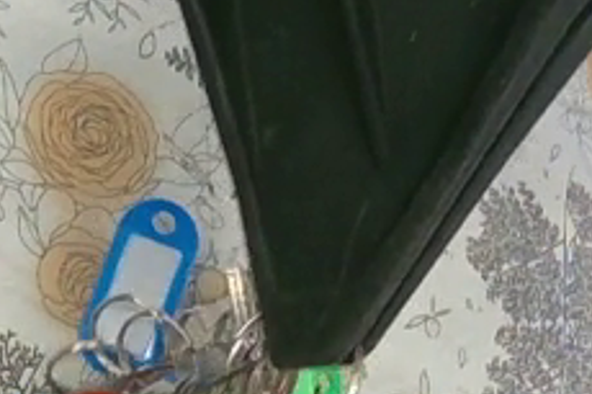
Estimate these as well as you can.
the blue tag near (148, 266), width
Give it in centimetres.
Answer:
That'd be about 2.3 centimeters.
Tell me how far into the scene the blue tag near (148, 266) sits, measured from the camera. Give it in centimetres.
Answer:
27.2 centimeters.
